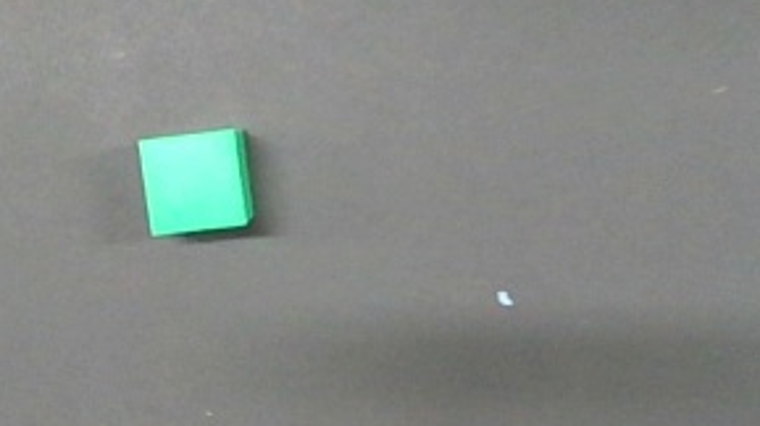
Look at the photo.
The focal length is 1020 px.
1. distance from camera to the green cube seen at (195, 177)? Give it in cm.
37.1 centimeters
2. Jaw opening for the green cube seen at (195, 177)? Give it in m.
0.037 meters
